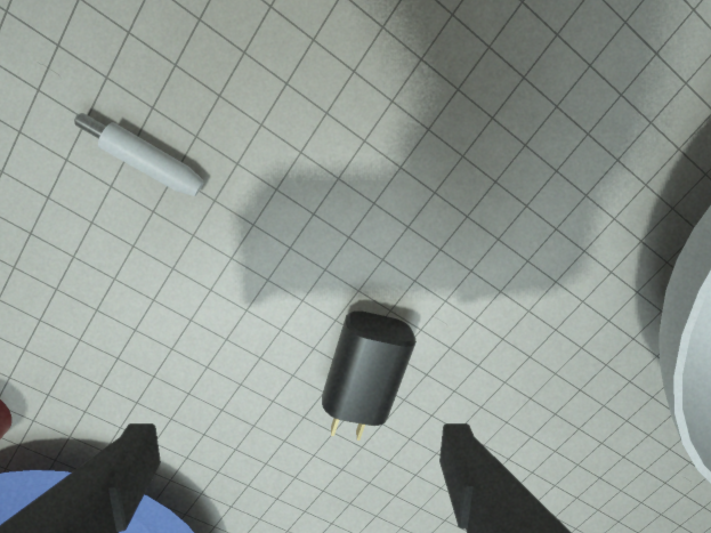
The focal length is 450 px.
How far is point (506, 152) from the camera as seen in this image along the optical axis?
18.2 cm

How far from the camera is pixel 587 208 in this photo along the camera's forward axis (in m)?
0.193

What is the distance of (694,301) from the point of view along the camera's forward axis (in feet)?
0.481

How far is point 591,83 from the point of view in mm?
174

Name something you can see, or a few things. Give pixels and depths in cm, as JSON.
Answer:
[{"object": "plug", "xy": [366, 369], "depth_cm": 18.9}]

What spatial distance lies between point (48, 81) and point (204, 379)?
13.8 cm

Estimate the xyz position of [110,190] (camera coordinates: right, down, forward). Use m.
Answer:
(-0.098, -0.031, 0.178)

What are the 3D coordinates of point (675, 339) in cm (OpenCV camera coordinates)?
(11.1, 2.5, 15.7)

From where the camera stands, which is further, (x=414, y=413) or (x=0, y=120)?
(x=414, y=413)

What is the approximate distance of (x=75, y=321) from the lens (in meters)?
0.198

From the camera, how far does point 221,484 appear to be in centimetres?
23.9

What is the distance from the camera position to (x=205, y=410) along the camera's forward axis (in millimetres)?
220

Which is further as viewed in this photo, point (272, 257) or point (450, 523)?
point (450, 523)

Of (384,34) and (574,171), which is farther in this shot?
(574,171)

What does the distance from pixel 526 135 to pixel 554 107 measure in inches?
0.55

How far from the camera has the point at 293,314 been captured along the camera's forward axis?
20.4 cm

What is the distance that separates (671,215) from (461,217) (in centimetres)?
9.3

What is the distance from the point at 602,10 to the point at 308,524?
281 millimetres
